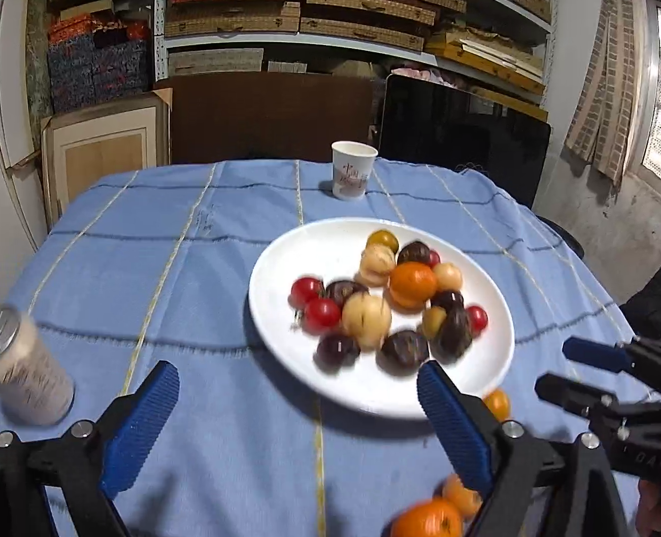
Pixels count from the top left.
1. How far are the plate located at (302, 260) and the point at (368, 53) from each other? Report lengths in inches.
roughly 49.3in
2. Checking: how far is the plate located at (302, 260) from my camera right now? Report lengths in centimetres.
32.8cm.
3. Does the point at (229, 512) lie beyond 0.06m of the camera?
yes
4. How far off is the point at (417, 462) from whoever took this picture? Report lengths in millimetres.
Approximately 191mm.
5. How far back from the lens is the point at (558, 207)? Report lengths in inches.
I'd estimate 54.8in.
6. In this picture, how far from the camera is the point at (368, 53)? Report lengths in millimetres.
The camera is 1131mm from the point at (368, 53).
